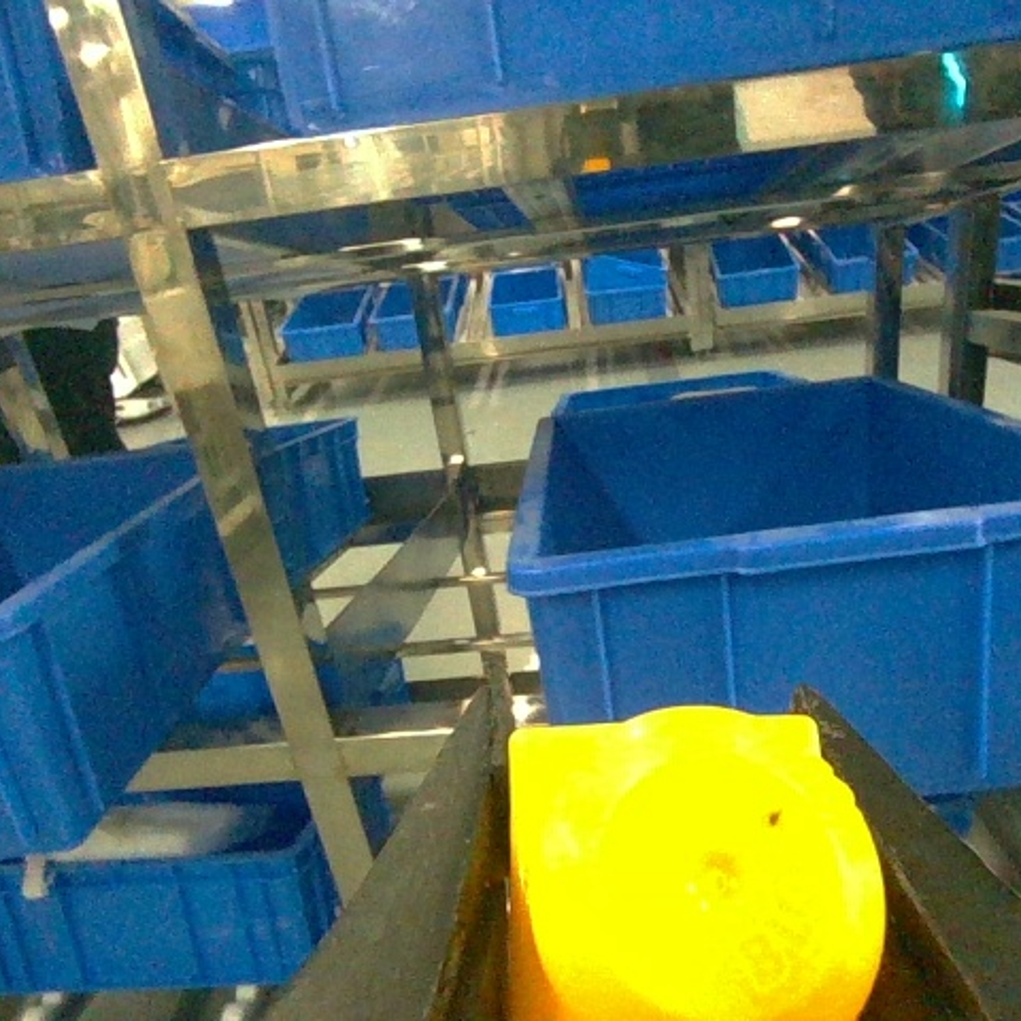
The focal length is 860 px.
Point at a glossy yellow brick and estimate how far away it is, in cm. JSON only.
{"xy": [696, 873], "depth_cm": 6.6}
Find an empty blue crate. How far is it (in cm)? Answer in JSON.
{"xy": [847, 562], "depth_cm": 43.6}
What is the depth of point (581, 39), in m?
0.48
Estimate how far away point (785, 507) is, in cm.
90.3
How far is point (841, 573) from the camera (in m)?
0.44
